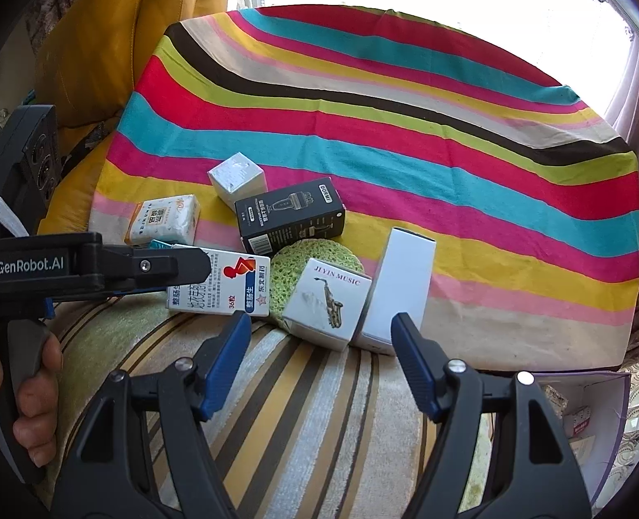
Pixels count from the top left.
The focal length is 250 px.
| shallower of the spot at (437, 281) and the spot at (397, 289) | the spot at (397, 289) |
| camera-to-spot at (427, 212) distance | 24 cm |
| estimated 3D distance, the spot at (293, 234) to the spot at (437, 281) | 13 cm |
